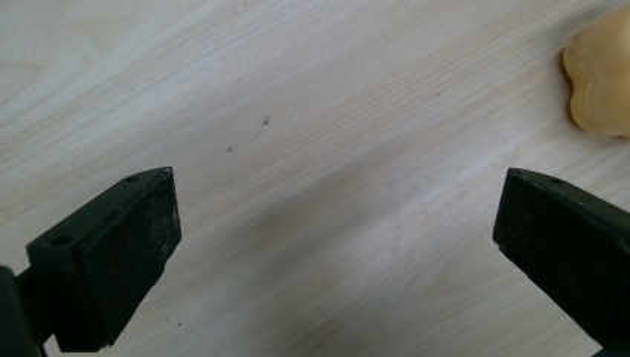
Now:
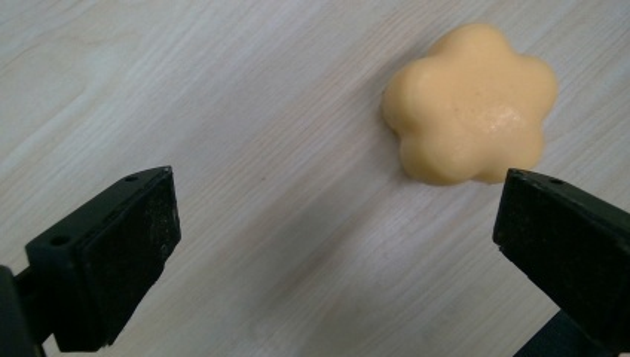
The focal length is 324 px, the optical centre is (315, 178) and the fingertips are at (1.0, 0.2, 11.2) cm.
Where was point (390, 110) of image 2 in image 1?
[591, 48]
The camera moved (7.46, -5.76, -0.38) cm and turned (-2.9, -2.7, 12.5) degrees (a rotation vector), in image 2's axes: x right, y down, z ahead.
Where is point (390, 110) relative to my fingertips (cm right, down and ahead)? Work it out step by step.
In image 1: (591, 48)
Lens distortion: small
Without the rotation = (591, 48) rotated by (2.9, 2.7, -12.5) degrees = (587, -40)
Parallax in x = 587 - 390 = 197 px
Pixels from centre = 587 - 315 = 272 px
Depth = (focal length · move right - pixels from centre · move ahead) / parallax = (324 · 7.46 - 272 · (-0.38)) / 197 = (2417.04 - (-103.36)) / 197 = 2520.4 / 197 = 12.8 cm
Right of the camera = (x - centre x) · depth / focal length = (390 - 315) · 12.8 / 324 = 3.0 cm
Down from the camera = (y - centre y) · depth / focal length = (110 - 178) · 12.8 / 324 = -2.7 cm
From the fingertips = (right, down, depth) - fingertips = (3.0, -2.7, 12.8) - (1.0, 0.2, 11.2) = (2.0, -2.9, 1.6) cm
Would the fingertips close on that exact spot? no
